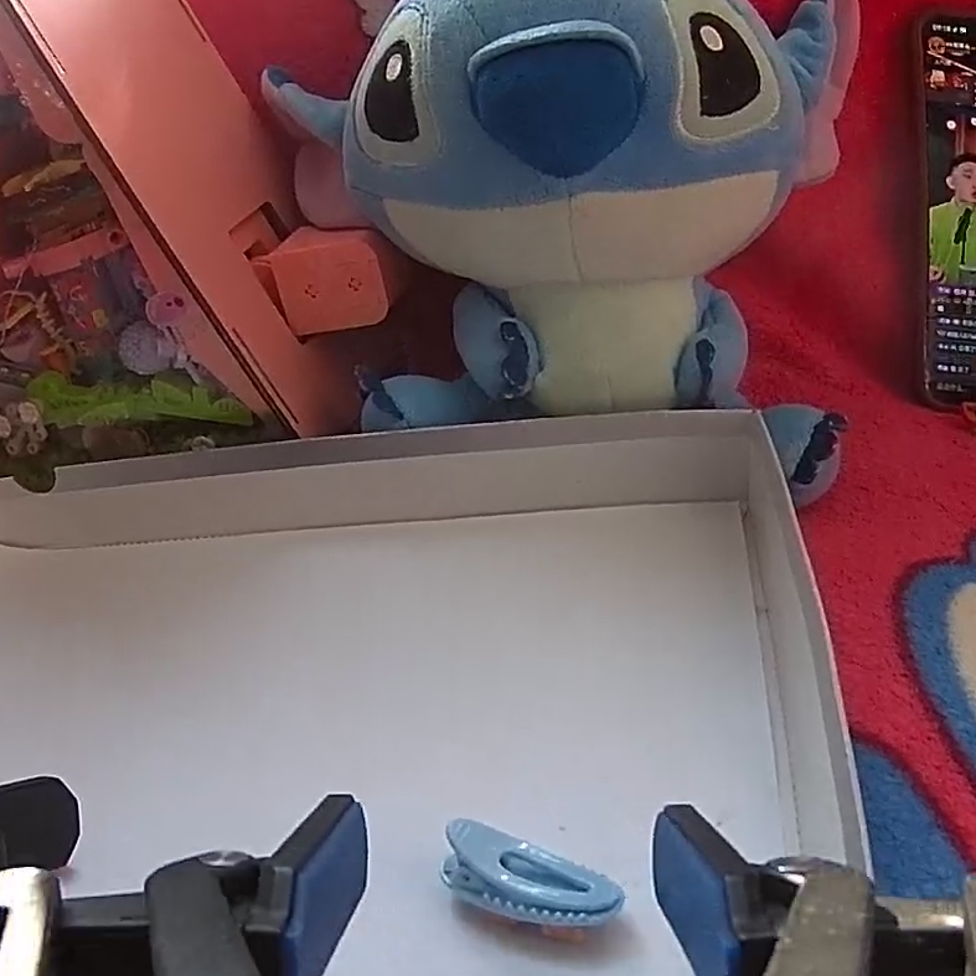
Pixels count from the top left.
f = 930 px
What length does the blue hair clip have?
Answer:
3.5 cm
